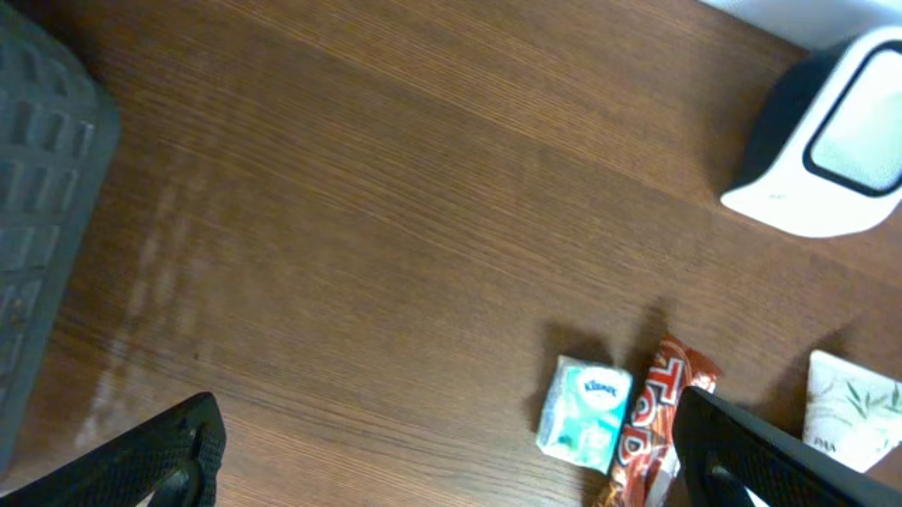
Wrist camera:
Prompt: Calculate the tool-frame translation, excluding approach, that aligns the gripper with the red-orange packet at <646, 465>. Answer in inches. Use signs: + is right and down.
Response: [6, 9]

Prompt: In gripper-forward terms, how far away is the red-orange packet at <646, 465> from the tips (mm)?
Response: 164

